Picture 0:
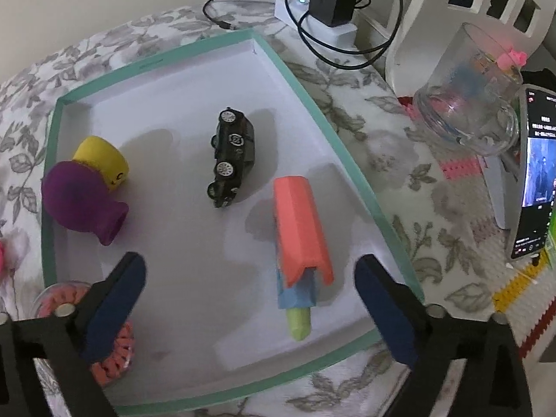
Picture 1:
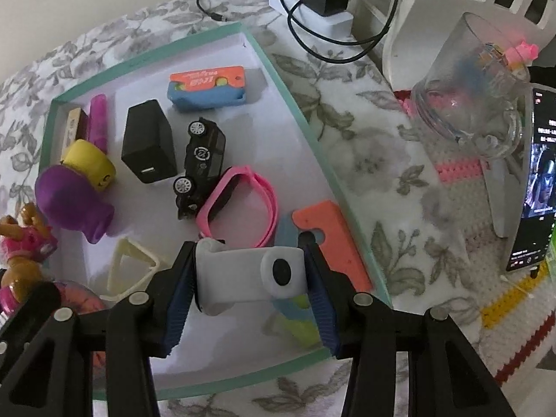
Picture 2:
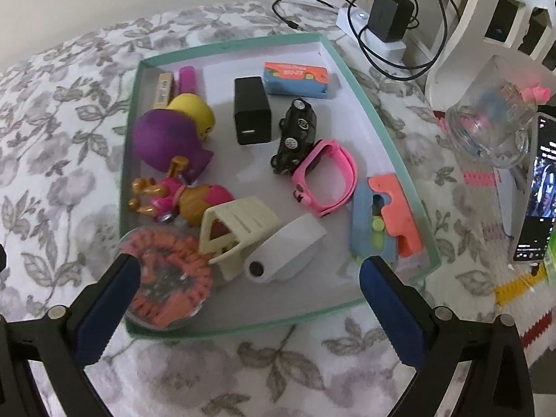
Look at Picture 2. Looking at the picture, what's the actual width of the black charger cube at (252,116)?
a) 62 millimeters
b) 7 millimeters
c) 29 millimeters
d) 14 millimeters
c
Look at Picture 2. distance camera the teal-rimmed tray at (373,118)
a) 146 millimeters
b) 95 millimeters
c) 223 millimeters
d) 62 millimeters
c
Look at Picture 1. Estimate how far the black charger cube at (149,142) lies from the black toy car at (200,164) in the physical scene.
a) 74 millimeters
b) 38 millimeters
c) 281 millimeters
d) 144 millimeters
b
